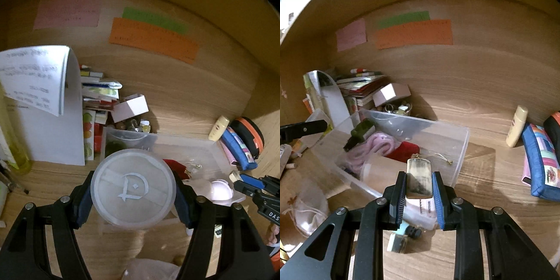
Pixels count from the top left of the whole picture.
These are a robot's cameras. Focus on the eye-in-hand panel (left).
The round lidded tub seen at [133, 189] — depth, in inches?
3.3
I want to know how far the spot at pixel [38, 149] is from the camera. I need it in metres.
0.196
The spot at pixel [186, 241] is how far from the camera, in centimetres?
16.9
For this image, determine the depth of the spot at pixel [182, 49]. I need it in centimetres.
24.4
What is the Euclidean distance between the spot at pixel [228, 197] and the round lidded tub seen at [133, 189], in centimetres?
21.1
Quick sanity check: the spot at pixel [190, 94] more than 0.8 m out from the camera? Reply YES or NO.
NO.
